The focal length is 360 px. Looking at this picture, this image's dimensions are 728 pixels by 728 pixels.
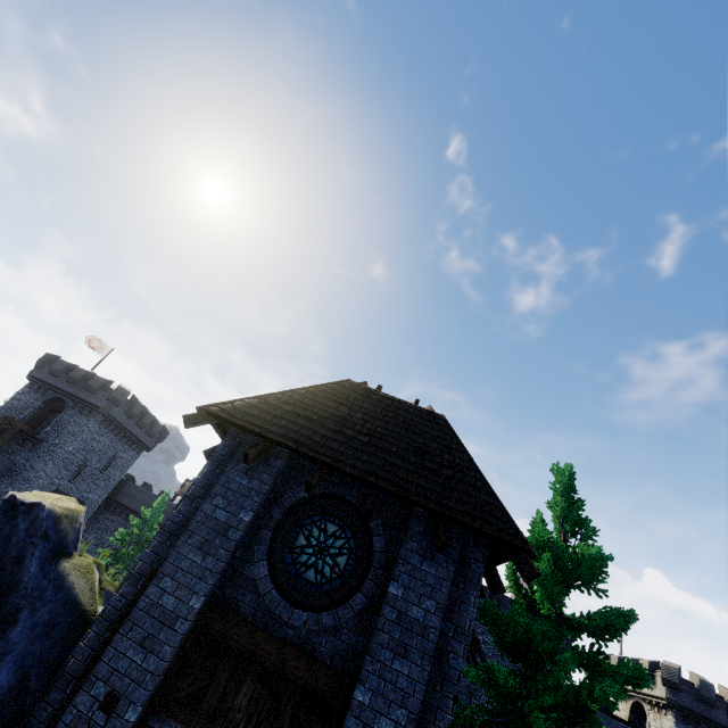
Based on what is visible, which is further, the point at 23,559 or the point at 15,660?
the point at 23,559

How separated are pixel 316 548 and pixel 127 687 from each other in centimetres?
337

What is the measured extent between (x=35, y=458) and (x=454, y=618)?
43.1 meters

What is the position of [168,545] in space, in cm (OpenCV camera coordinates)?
(-364, 339, 680)

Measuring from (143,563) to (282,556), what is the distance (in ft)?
8.10

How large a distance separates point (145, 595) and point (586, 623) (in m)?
9.65

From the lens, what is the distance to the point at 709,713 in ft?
110

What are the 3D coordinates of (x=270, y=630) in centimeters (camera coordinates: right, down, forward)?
(-160, 455, 621)

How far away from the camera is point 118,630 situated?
5.92m

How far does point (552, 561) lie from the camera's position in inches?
367

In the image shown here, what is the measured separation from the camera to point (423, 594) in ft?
20.8

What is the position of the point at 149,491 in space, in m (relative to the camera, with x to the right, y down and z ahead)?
(-27.10, 16.17, 46.00)

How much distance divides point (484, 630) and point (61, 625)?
41.8 metres

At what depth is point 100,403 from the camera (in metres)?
37.3

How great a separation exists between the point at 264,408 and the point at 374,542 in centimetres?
376

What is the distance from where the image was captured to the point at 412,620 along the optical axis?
6109mm

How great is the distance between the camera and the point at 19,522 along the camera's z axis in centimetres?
679

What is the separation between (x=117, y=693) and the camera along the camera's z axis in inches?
215

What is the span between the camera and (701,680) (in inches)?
1356

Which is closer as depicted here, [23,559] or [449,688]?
[449,688]

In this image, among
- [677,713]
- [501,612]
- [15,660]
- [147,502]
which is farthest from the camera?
[147,502]

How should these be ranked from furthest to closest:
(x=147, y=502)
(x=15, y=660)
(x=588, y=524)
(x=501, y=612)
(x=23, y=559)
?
(x=147, y=502)
(x=588, y=524)
(x=501, y=612)
(x=23, y=559)
(x=15, y=660)
